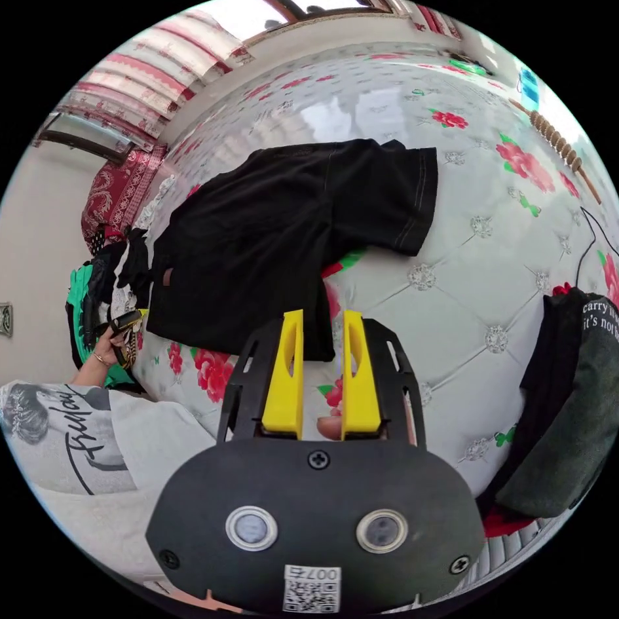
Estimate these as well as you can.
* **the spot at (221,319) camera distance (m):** 0.322
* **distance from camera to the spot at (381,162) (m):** 0.234
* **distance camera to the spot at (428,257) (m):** 0.201
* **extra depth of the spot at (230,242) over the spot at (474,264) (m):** 0.170
